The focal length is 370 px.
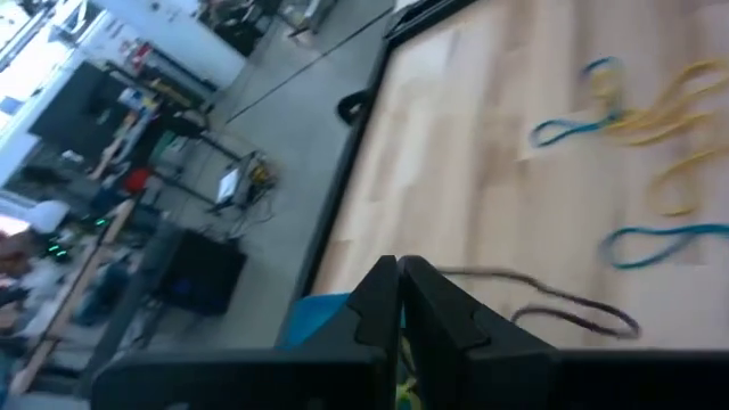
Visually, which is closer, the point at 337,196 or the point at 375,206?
the point at 375,206

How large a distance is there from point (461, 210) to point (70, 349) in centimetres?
291.9

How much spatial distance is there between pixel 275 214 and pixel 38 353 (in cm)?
151.6

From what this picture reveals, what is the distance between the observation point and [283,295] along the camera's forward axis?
2109mm

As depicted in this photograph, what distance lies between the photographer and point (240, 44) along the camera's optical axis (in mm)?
4644

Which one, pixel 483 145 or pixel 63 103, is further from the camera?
pixel 63 103

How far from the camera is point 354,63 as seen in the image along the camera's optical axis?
306.6cm

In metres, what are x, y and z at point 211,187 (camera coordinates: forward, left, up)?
(3.548, 1.508, 0.204)

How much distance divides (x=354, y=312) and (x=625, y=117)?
339 mm

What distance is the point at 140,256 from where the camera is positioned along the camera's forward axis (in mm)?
2645

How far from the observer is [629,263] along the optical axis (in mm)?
257

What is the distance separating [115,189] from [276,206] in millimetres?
1540

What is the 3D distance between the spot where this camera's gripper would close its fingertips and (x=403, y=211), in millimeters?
344

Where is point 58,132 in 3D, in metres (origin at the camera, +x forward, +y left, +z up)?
(2.784, 2.359, 0.579)

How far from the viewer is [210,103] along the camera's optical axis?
4611mm

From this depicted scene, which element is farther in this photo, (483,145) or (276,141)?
(276,141)

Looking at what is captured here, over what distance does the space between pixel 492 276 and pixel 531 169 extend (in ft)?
0.363

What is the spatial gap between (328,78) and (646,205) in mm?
3311

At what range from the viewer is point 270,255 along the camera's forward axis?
2.448 m

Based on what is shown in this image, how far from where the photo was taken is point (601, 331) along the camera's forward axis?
24.9 cm

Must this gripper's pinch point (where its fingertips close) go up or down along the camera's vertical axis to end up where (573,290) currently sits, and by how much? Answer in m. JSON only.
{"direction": "down", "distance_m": 0.043}

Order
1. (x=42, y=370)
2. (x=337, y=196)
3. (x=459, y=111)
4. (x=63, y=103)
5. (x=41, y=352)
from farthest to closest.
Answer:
1. (x=63, y=103)
2. (x=42, y=370)
3. (x=41, y=352)
4. (x=337, y=196)
5. (x=459, y=111)

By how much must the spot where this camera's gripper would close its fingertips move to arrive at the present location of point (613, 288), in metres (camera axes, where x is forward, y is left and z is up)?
(0.147, -0.162, -0.037)

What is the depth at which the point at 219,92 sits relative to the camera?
15.429ft

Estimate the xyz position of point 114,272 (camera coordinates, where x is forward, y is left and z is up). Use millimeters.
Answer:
(2620, 1816, -461)

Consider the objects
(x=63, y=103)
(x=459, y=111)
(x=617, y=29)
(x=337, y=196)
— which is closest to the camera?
(x=617, y=29)

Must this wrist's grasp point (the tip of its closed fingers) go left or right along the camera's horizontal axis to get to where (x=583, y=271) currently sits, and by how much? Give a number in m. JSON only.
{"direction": "right", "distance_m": 0.152}
